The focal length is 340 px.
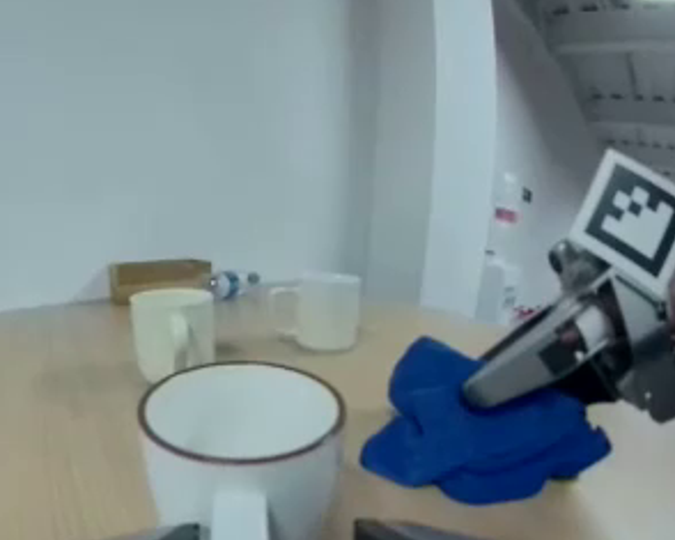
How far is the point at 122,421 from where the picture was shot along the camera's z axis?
23.1 centimetres

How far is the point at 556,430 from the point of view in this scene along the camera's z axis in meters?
0.20

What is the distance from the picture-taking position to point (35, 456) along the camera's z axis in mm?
163

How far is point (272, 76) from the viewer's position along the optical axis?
96.8 centimetres

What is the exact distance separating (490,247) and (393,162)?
77.2 centimetres

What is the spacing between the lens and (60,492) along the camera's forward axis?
0.14 m

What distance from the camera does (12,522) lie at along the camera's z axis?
0.10 meters

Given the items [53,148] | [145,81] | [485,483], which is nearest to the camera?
[485,483]

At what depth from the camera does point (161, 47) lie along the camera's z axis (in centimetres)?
74.5

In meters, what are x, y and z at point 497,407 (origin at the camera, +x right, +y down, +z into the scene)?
(0.112, 0.088, 0.220)

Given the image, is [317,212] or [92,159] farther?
[317,212]

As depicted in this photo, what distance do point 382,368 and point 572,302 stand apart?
0.821ft

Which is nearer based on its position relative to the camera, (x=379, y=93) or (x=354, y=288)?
(x=354, y=288)

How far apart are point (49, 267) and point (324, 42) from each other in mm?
1045

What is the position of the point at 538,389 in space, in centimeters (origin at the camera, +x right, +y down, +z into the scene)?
(13.9, 7.4, 21.8)

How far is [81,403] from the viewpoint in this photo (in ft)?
0.81

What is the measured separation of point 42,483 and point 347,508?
0.20 meters
